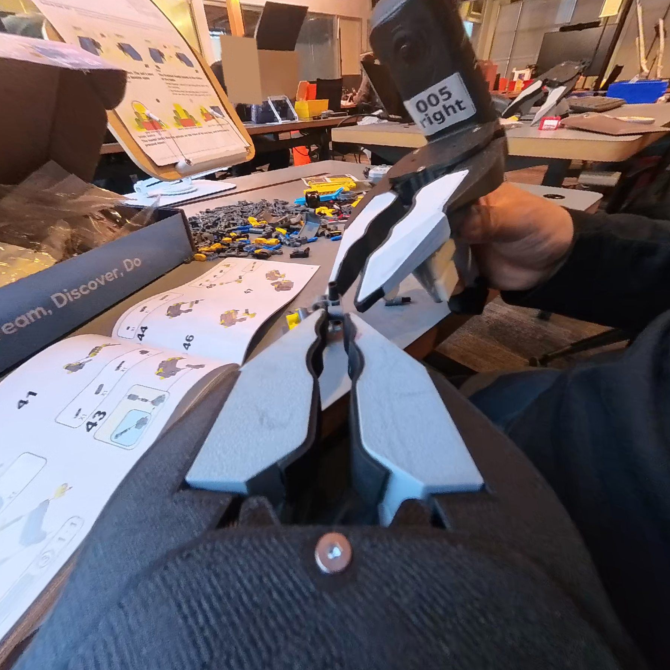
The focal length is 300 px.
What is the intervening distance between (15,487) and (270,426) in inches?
6.54

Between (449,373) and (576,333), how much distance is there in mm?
641

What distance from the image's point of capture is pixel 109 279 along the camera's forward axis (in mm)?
296

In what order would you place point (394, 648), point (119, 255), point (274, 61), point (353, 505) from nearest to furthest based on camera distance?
point (394, 648), point (353, 505), point (119, 255), point (274, 61)

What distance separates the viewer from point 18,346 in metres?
0.235

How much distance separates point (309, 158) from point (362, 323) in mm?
3744

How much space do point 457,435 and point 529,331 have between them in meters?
1.474

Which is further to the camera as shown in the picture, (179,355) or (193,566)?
(179,355)

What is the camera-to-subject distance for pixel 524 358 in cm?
117.3

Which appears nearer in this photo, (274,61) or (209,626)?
(209,626)

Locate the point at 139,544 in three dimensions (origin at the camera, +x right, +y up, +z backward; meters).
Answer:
(-0.035, -0.038, -0.054)

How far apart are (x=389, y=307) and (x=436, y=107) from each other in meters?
0.149

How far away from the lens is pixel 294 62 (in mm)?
1879

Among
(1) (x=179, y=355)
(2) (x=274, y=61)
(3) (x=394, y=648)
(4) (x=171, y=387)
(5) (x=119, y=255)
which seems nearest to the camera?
(3) (x=394, y=648)

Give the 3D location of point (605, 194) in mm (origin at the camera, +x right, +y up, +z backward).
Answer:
(557, 284, -620)

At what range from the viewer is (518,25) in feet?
16.616

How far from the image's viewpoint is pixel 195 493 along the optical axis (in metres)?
0.062

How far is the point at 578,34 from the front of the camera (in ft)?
14.595

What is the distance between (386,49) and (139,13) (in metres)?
0.704

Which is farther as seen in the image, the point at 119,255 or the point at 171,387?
the point at 119,255

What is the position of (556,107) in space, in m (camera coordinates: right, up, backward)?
(0.574, 0.583, -0.787)

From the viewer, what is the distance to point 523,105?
808 mm

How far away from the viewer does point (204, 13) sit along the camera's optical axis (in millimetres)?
5182
